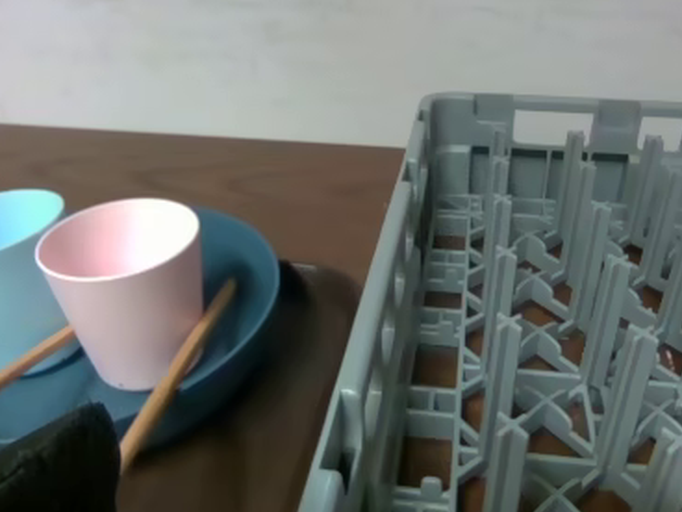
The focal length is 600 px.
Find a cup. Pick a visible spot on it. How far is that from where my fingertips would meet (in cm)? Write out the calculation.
Where the fingertips would meet: pixel (399, 454), depth: about 9.5 cm
Cup: pixel (119, 253), depth: about 32.3 cm
Ahead = object depth - fingertip depth = 32.3 - 9.5 = 22.8 cm
Right of the fingertips: about -15.1 cm
Down from the fingertips: about -2.4 cm
Total distance = sqrt(ahead^2 + right^2 + down^2) = sqrt(22.8^2 + (-15.1)^2 + (-2.4)^2) = 27.5 cm
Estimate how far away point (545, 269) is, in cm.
42.0
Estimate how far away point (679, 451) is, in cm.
20.2
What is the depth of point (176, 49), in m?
0.609
